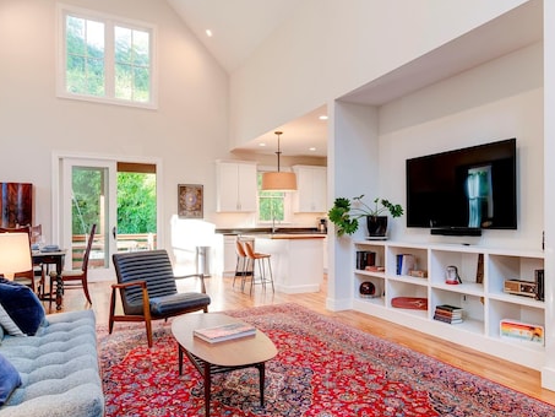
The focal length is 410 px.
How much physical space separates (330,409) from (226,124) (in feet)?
24.4

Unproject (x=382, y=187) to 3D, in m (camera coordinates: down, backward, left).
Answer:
(-0.29, -5.48, -1.44)

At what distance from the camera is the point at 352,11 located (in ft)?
16.0

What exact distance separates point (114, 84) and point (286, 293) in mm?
5246

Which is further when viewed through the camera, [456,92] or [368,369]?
[456,92]

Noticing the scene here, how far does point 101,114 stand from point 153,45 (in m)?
1.75

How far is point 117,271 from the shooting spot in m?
4.20

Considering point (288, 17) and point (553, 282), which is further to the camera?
point (288, 17)

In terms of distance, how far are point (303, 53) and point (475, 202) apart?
3.44 meters

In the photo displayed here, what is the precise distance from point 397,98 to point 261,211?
4.88 meters

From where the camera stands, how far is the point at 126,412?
2.53 metres

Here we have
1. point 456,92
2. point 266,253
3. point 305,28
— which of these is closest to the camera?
point 456,92

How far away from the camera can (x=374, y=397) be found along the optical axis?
261 centimetres

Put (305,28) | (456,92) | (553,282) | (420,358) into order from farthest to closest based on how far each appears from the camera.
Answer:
(305,28) > (456,92) > (420,358) > (553,282)

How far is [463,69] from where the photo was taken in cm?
419

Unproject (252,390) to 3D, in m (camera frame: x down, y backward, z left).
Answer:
(1.25, -2.77, 0.16)

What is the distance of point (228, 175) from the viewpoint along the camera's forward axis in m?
8.84

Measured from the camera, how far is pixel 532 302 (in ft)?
10.1

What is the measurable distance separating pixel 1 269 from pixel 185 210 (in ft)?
17.6

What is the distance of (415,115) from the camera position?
4.95 m

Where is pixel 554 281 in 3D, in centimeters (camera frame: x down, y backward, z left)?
(50, -269, -191)

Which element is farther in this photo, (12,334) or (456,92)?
(456,92)

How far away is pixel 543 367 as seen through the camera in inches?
111
